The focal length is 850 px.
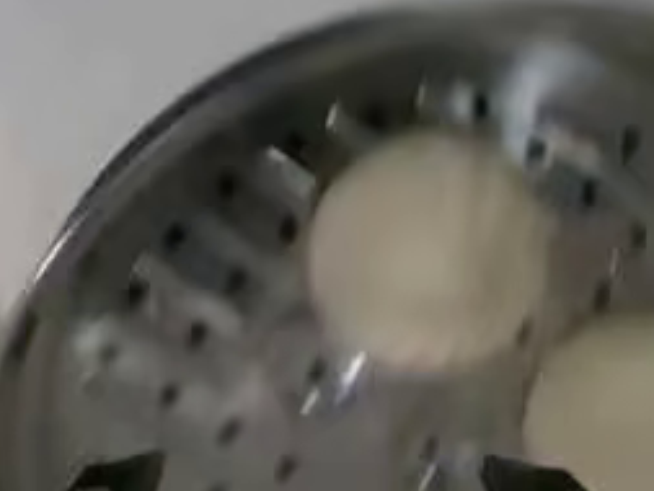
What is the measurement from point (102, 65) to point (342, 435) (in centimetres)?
20.6

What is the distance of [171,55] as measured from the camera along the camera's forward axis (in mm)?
392

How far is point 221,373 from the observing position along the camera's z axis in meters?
0.286

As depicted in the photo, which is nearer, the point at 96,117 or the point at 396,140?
the point at 396,140

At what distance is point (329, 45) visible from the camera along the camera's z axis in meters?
0.232

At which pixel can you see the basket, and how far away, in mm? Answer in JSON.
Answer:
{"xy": [226, 313], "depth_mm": 281}

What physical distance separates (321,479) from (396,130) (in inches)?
4.96

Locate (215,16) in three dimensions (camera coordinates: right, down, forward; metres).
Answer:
(-0.052, -0.105, 0.392)

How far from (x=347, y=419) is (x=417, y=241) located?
0.070 meters

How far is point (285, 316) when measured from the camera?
0.936 ft

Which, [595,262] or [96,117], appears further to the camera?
[96,117]

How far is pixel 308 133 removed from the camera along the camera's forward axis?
271 mm

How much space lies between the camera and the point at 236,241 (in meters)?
0.275

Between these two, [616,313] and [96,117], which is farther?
[96,117]

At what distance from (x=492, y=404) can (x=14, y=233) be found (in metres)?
0.237

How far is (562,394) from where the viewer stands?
0.301 metres

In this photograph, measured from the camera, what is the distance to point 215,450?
0.293 meters

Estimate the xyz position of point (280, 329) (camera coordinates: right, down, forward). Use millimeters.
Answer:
(-16, 29, 286)
